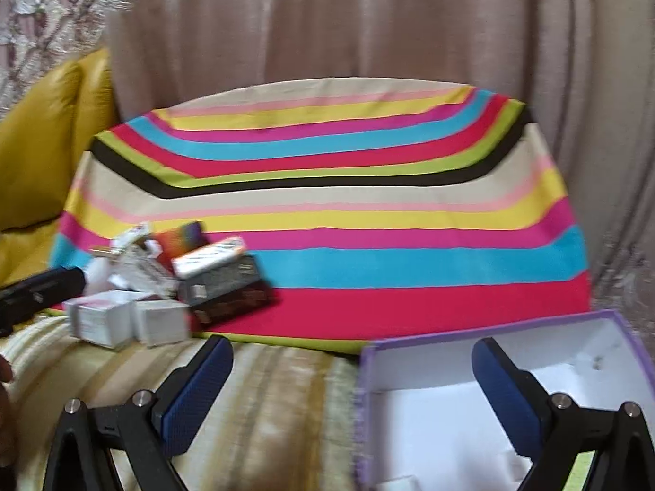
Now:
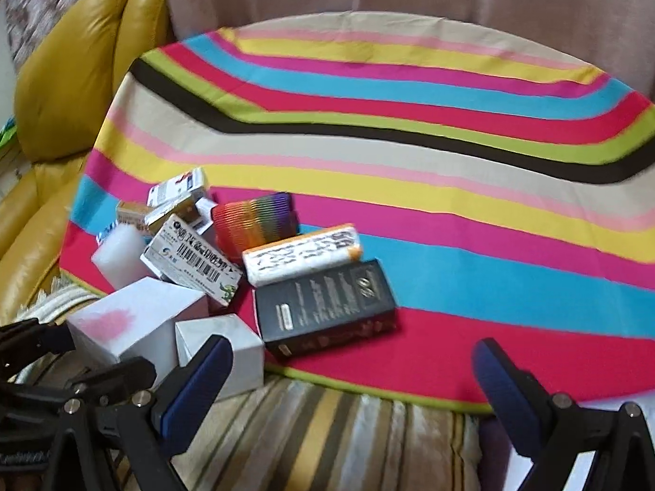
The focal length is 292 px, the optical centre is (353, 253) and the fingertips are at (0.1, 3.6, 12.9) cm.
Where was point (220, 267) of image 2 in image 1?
[164, 277]
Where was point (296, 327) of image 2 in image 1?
[205, 296]
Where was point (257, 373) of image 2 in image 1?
[182, 330]
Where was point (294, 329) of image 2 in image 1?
[204, 297]
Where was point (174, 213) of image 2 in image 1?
[131, 245]
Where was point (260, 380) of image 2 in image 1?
[186, 335]
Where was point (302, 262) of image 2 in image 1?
[209, 259]
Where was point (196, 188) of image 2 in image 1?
[145, 234]
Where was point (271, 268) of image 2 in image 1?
[190, 265]
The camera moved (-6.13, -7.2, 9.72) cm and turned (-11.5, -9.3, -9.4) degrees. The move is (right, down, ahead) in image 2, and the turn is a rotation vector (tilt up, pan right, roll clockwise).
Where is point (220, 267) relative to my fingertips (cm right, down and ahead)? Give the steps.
Same point in image 1: (164, 277)
Lens distortion: significant, but it mostly cancels in the depth
With the camera's turn undone = (164, 277) rotated by (11.5, 9.3, 9.4) degrees = (227, 193)
Parallax in y = 193 − 267 = -74 px
Pixels from centre = 193 − 253 = -60 px
Depth = (focal length × move down − pixels from centre × move ahead) ÷ parallax = (292 × (-7.2) − (-60) × 9.72) ÷ (-74) = (-2102.4 − (-583.2)) ÷ (-74) = -1519.2 ÷ (-74) = 20.5 cm
Right of the camera ≈ -10.1 cm
Down from the camera ≈ 1.1 cm
Offset = (right, down, depth) − fingertips = (-10.1, 1.1, 20.5) − (0.1, 3.6, 12.9) = (-10.2, -2.5, 7.6) cm
Would the fingertips close on that exact spot? no
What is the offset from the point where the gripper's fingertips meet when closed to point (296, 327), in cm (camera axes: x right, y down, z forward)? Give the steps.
Same point in image 1: (205, 296)
Lens distortion: significant, but it mostly cancels in the depth
With the camera's turn undone = (205, 296) rotated by (11.5, 9.3, 9.4) degrees = (261, 217)
Parallax in y = 217 − 327 = -110 px
Pixels from centre = 217 − 253 = -36 px
Depth = (focal length × move down − pixels from centre × move ahead) ÷ parallax = (292 × (-7.2) − (-36) × 9.72) ÷ (-110) = (-2102.4 − (-349.92)) ÷ (-110) = -1752.48 ÷ (-110) = 15.9 cm
Right of the camera ≈ -3.2 cm
Down from the camera ≈ 4.2 cm
Offset = (right, down, depth) − fingertips = (-3.2, 4.2, 15.9) − (0.1, 3.6, 12.9) = (-3.3, 0.6, 3.0) cm
Would the fingertips close on that exact spot? no
